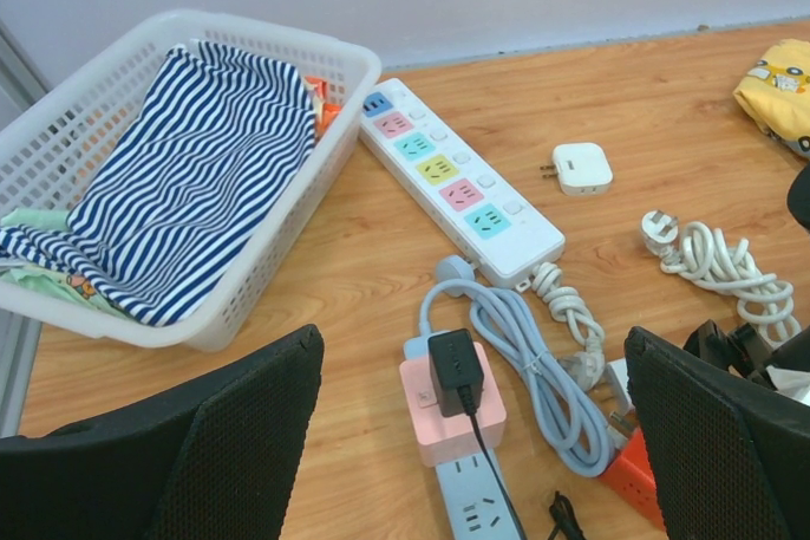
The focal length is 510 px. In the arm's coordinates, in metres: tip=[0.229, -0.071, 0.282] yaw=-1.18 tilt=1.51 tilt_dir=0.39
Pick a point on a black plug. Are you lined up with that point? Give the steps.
Black plug: at (456, 365)
Where the gripper would land if it went straight down: (465, 510)
Offset right in the picture ≈ -0.008 m
Offset up in the picture ≈ 0.055 m
Picture right, in the arm's axes = (cos(yaw), sin(yaw)) = (cos(-1.18), sin(-1.18)) = (0.381, -0.925)
Picture up, in the arm's axes = (-sin(yaw), cos(yaw)) = (0.925, 0.381)
Move = offset right * picture right + offset up * picture up = -0.008 * (0.381, -0.925) + 0.055 * (0.925, 0.381) = (0.048, 0.028) m
Target = tip + move = (0.229, -0.071) + (0.048, 0.028) = (0.277, -0.043) m
Distance to move = sqrt(0.048^2 + 0.028^2) = 0.056 m
Lined up (within 0.02 m)? 0.056 >= 0.02, so no
